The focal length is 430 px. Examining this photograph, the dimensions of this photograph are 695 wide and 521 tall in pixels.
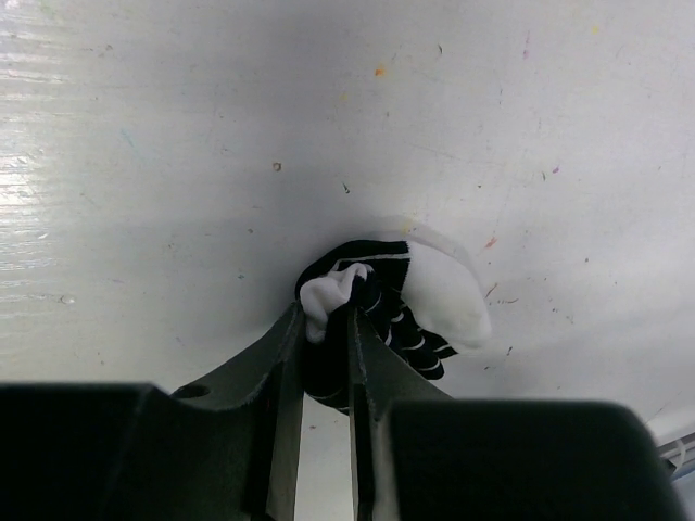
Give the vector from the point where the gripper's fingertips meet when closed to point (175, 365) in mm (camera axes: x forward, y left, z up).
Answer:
(4, 56, -19)

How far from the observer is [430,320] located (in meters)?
0.172

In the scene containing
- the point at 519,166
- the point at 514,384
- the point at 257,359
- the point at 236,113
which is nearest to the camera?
the point at 257,359

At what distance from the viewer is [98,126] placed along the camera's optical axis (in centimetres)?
10.9

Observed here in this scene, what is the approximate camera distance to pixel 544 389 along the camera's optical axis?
273mm

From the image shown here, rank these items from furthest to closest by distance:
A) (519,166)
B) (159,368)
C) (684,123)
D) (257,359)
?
1. (684,123)
2. (519,166)
3. (159,368)
4. (257,359)

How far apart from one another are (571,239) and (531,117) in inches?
2.98

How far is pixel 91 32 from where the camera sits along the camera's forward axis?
3.92 inches

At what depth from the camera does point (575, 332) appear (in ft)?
0.835

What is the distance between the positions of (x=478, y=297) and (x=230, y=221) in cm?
11.3

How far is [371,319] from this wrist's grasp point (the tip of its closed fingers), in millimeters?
16

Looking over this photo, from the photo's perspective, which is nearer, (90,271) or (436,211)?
(90,271)

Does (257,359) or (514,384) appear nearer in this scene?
(257,359)

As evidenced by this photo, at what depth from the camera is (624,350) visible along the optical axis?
292 mm

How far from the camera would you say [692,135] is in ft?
0.683

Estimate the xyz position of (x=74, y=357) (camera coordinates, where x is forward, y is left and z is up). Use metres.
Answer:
(0.137, 0.088, -0.031)

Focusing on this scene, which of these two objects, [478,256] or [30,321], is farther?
[478,256]

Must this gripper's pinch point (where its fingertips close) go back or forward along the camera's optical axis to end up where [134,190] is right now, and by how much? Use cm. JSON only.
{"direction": "back", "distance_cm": 2.9}

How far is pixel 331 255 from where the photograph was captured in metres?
0.154

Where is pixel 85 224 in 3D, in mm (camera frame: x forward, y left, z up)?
(119, 74, 11)

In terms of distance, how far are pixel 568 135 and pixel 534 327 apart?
10.7 cm

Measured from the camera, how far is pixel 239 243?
14.1 centimetres

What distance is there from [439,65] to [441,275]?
75mm

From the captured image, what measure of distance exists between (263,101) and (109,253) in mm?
64

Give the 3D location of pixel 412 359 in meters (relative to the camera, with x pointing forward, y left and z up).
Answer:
(0.180, -0.028, -0.041)

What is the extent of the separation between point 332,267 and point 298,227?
0.74 inches

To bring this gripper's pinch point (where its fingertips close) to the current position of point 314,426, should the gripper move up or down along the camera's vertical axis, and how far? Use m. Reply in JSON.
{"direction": "down", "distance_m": 0.059}
